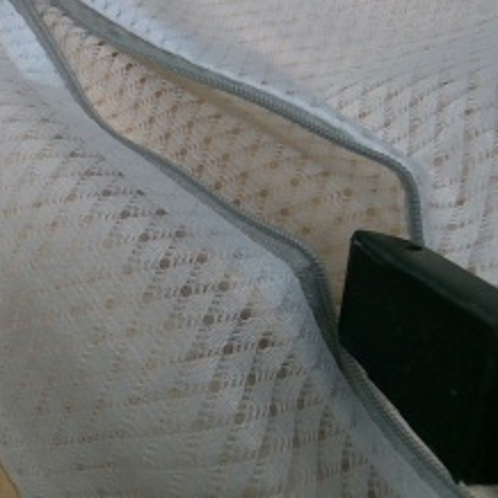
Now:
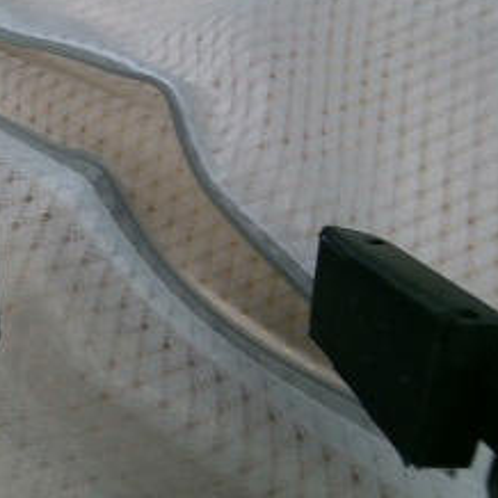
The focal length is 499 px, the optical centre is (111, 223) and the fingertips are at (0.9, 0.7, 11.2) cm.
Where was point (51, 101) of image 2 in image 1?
[228, 152]
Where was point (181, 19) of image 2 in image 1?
[373, 67]
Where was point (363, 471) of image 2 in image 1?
out of view
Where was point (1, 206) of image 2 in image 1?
[169, 263]
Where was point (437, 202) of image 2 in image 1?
out of view
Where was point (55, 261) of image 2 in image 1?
[231, 340]
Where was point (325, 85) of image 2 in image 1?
out of view
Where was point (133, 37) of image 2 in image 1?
[317, 81]
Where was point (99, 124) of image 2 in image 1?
[286, 190]
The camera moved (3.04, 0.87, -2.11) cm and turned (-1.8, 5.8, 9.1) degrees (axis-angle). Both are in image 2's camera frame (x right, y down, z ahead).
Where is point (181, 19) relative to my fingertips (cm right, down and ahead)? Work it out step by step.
Match in image 1: (373, 67)
Lens distortion: small
With the camera's turn undone = (373, 67) rotated by (1.8, -5.8, -9.1) degrees = (287, 22)
Disparity in x = 287 - 181 = 106 px
Pixels from centre = 287 - 111 = 176 px
Depth = (focal length * move right - pixels from centre * move ahead) / disparity = (499 * 3.04 - 176 * (-2.11)) / 106 = (1516.96 - (-371.36)) / 106 = 1888.32 / 106 = 17.8 cm
Right of the camera = (x - centre x) * depth / focal length = (181 - 111) * 17.8 / 499 = 2.5 cm
Down from the camera = (y - centre y) * depth / focal length = (19 - 223) * 17.8 / 499 = -7.3 cm
Offset = (right, down, depth) - fingertips = (2.5, -7.3, 17.8) - (0.9, 0.7, 11.2) = (1.6, -8.0, 6.6) cm
Between the fingers? no
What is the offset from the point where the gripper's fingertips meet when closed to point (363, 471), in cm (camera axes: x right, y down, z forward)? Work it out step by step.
Match in image 1: out of view, so can't triangulate
Depth by eye ~ 10.8 cm
Right of the camera = (x - centre x) * depth / focal length = (363 - 111) * 10.8 / 499 = 5.5 cm
Down from the camera = (y - centre y) * depth / focal length = (471 - 223) * 10.8 / 499 = 5.4 cm
Offset = (right, down, depth) - fingertips = (5.5, 5.4, 10.8) - (0.9, 0.7, 11.2) = (4.6, 4.7, -0.4) cm
Between the fingers? no
